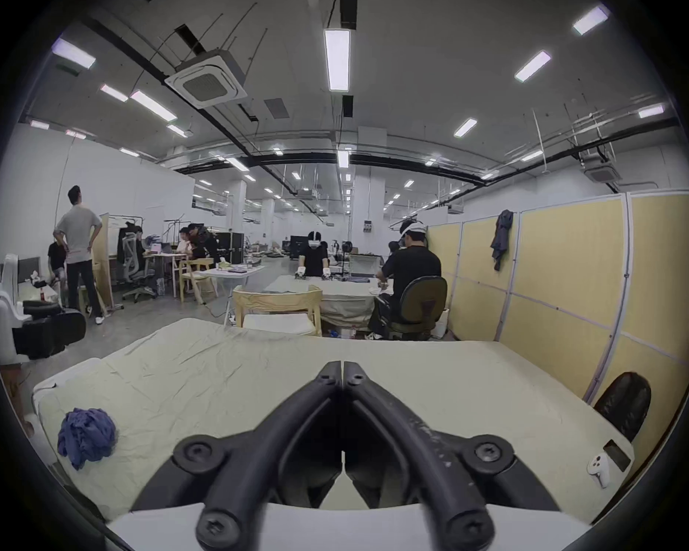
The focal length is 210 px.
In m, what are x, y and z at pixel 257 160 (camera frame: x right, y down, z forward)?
(-2.750, -3.630, 5.602)

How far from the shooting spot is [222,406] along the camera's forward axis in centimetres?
49.0

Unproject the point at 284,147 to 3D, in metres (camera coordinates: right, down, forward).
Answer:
(-2.068, -4.384, 6.144)

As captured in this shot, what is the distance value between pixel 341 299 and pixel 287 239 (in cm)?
686.9

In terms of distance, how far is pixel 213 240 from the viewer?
146.63 inches

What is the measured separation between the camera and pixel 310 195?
303.55 inches

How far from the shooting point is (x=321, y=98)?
4513 mm

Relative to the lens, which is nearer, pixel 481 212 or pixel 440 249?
pixel 440 249

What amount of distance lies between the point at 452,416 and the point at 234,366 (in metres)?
0.809

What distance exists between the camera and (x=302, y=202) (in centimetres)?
782.6

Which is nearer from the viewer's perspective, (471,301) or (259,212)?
(471,301)

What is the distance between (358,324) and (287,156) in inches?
229.57

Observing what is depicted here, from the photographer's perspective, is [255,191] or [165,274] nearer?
[165,274]

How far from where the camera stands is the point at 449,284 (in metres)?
2.428

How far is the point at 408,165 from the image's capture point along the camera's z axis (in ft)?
18.622

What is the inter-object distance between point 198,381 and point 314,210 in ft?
25.599

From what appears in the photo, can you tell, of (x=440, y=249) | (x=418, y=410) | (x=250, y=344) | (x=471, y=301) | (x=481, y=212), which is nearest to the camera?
(x=418, y=410)

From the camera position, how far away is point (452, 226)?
8.067ft

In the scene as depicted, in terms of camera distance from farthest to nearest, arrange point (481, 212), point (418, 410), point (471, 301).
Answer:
point (481, 212) > point (471, 301) > point (418, 410)

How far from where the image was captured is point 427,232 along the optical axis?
3.172m

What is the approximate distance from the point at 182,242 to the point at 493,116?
8.567 meters

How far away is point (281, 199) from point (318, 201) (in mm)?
1570

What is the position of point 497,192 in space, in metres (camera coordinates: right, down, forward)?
(6.534, -3.559, 6.952)
